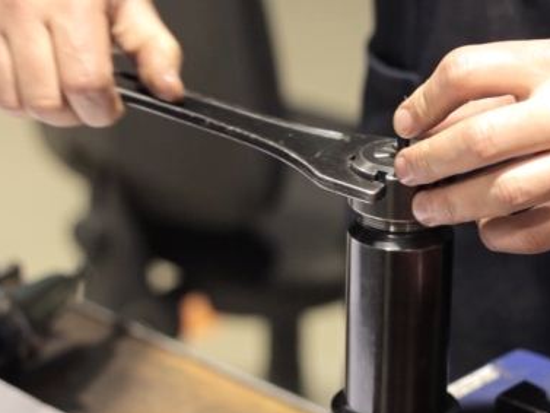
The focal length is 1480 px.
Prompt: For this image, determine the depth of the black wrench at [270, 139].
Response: Around 84.5 centimetres.

